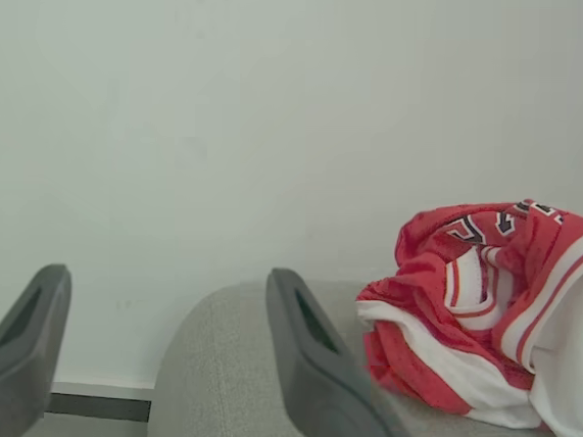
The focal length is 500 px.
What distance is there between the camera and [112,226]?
0.575 metres

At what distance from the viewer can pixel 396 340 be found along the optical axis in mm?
354

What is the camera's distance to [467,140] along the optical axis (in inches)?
24.73

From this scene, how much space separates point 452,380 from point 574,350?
6.7 cm

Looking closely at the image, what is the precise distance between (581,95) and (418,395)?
1.476 ft

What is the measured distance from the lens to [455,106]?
0.608m

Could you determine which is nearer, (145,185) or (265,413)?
(265,413)

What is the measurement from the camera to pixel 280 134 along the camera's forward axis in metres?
0.575

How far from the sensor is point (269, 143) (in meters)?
0.577

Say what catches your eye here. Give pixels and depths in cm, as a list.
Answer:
- clothing (500, 313): 35.8 cm

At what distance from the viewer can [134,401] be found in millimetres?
677

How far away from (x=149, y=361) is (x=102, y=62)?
1.316 ft

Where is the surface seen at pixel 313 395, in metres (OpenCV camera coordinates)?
(0.003, 0.028, 0.083)

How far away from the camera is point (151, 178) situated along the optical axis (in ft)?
1.841

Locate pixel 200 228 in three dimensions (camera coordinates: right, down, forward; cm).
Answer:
(-11.0, 1.2, 60.2)

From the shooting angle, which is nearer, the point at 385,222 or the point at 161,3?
the point at 161,3

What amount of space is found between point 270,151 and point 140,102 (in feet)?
0.513

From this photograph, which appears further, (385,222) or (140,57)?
(385,222)
